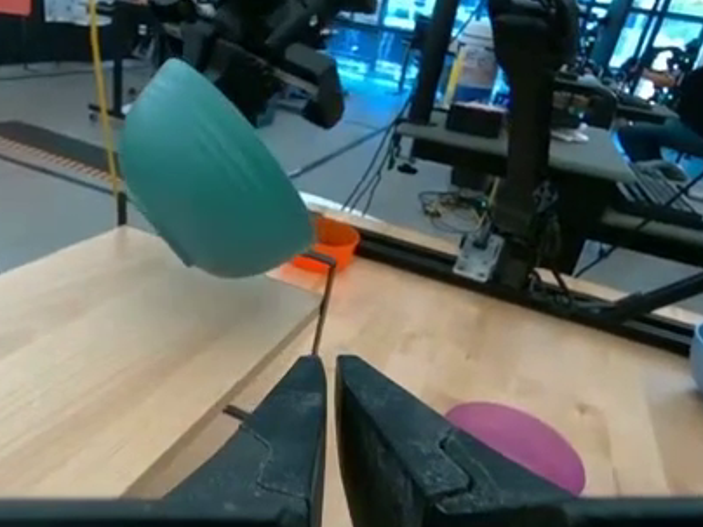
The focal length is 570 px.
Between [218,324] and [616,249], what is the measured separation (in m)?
1.031

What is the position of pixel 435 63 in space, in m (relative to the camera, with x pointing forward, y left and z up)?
(1.195, -0.169, 0.411)

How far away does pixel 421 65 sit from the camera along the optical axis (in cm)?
120.3

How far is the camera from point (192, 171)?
0.293 meters

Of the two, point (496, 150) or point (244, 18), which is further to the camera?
point (496, 150)

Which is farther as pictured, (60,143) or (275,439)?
(60,143)

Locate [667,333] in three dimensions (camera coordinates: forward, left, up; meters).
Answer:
(0.831, -0.435, -0.098)

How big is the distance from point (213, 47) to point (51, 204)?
2.944 metres

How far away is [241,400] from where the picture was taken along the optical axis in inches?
20.58

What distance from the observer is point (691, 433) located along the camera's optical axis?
645mm

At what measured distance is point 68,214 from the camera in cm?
283.0

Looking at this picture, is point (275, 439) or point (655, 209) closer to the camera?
point (275, 439)

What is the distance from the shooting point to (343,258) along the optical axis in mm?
835

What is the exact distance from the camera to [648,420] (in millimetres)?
651

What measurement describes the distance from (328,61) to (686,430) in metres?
0.564

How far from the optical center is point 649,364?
2.532 feet

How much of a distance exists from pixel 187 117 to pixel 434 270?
2.092 feet
